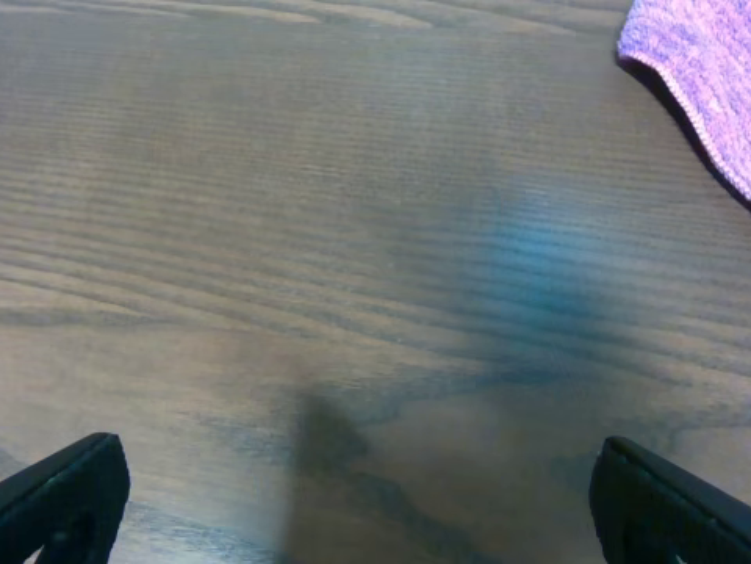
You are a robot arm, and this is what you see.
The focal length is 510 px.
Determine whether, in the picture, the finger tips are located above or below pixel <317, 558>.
above

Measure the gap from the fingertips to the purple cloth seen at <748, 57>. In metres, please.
0.276m

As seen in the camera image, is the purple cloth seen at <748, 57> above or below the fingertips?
above

